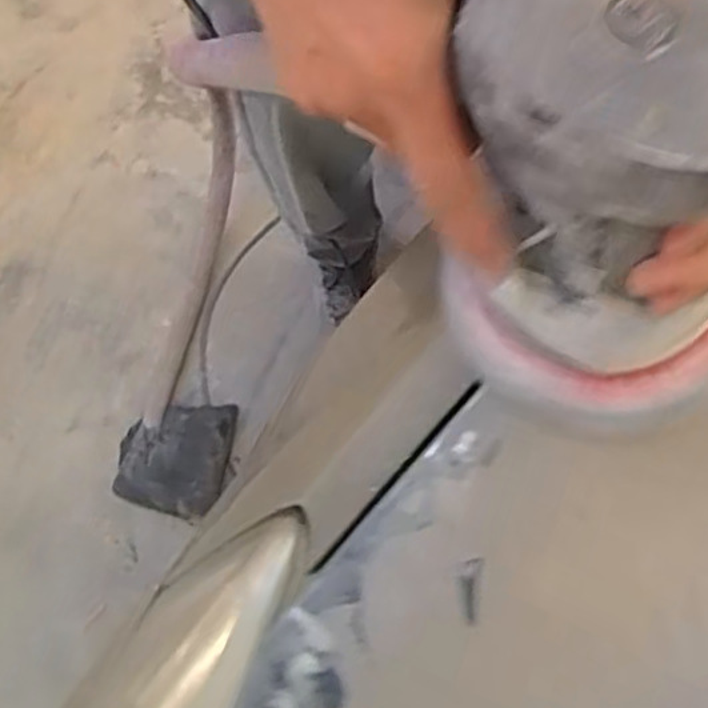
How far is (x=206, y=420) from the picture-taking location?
124.2 cm

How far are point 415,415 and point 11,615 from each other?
984mm

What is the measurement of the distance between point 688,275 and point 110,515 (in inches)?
44.54

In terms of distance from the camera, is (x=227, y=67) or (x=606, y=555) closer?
(x=606, y=555)

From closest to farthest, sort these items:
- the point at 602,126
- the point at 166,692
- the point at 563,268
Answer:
the point at 602,126, the point at 563,268, the point at 166,692

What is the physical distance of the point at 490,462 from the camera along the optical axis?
36.4 cm

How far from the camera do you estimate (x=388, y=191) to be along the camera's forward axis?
1254 mm

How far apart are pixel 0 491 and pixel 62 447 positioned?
111mm

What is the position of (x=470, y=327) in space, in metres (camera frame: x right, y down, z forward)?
(0.052, -0.013, 0.377)

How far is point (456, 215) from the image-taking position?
0.277 m

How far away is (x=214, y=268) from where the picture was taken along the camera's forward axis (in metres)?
1.296

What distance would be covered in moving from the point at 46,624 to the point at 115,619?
0.096m

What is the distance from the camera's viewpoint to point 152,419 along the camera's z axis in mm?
1259

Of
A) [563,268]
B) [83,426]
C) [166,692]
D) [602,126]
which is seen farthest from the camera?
[83,426]

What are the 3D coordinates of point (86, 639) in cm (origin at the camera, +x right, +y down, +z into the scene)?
(-37.9, 40.1, 123.4)

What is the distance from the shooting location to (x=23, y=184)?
1359mm

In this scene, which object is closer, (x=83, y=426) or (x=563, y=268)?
(x=563, y=268)

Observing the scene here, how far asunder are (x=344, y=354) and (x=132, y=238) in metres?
0.810

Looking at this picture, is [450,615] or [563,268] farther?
[450,615]

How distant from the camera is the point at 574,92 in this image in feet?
0.708

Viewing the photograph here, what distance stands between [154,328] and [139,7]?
0.551 m

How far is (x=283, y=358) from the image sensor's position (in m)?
1.299

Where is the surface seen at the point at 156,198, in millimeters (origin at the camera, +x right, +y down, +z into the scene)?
(-316, -252, 1336)
